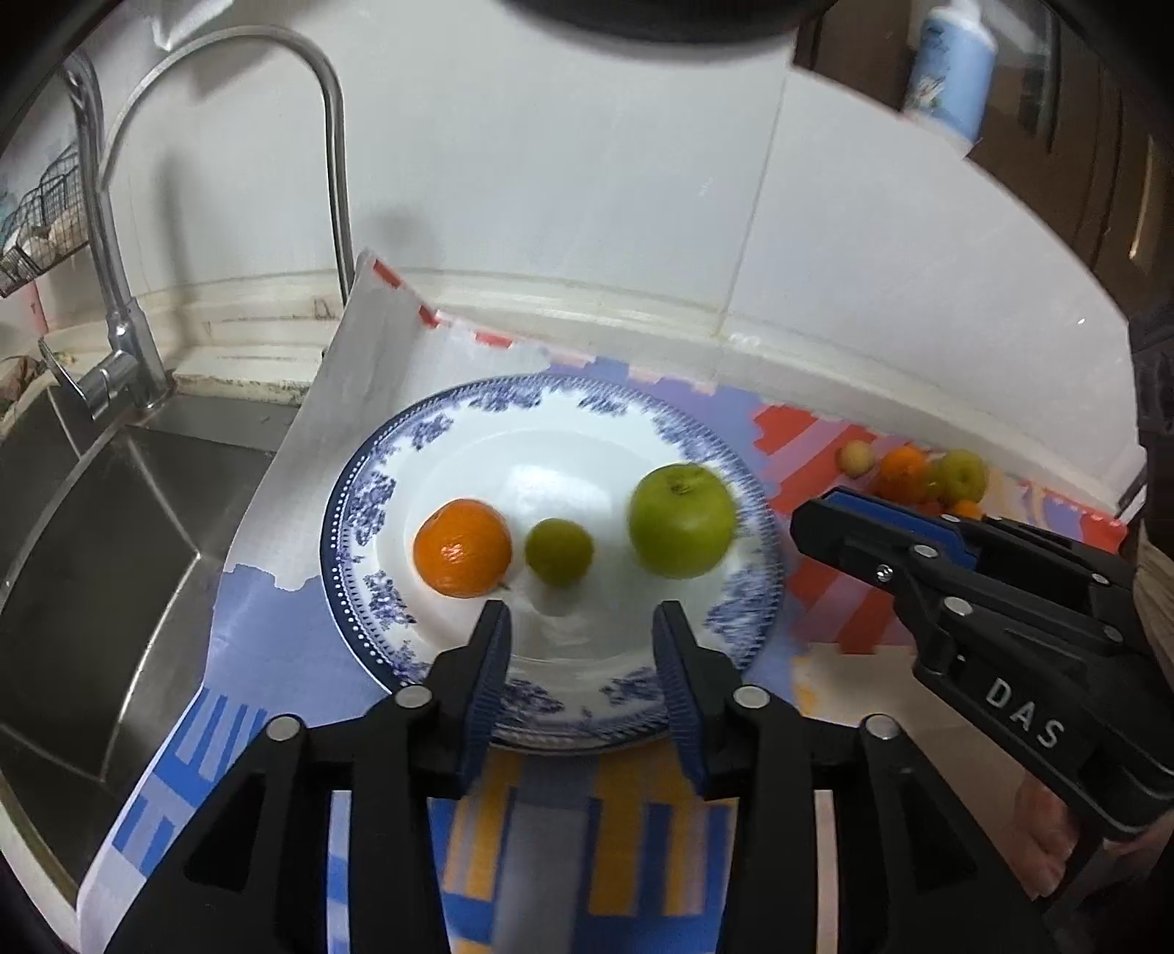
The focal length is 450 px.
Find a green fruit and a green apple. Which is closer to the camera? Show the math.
Green fruit: at (682, 514), depth ≈ 17.3 cm
Green apple: at (960, 468), depth ≈ 24.8 cm
Comparison: 17.3 < 24.8
Answer: green fruit
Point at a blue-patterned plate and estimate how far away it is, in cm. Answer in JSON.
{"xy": [532, 445], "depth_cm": 24.7}
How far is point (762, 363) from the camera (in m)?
0.288
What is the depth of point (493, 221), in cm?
25.1
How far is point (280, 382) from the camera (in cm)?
28.2
